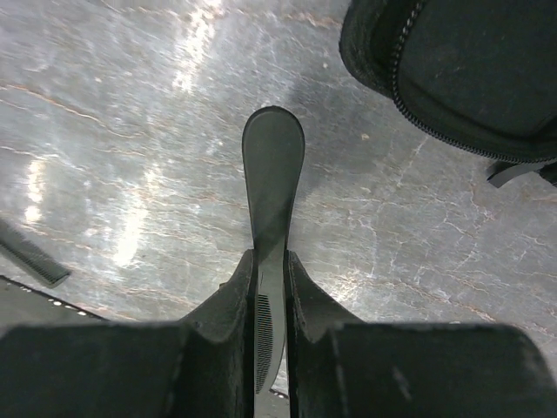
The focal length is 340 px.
> At what distance from the camera does pixel (515, 182) appear? (in centimeters)
15 centimeters.
> Measure how far pixel (150, 360) and pixel (515, 182) are from each other. (in centimeters)
Roughly 16 centimeters in a straight line.
> Find the real distance, not the image one, between pixel (67, 23) and pixel (510, 368). (in centimeters)
Somewhere around 17 centimeters.
> From this vantage point, how far off is pixel (505, 160)? (in centimeters)
Roughly 11 centimeters.
> pixel (510, 368) vs pixel (486, 134), which is further away
Pixel (486, 134) is the more distant one.
> pixel (67, 23) further than 30 centimeters from cam
No.
> How far does the camera sit from pixel (261, 124)? (in centimeters)
11 centimeters.
> camera to pixel (150, 360) distance pls
(in centimeters)
About 3 centimeters from the camera.
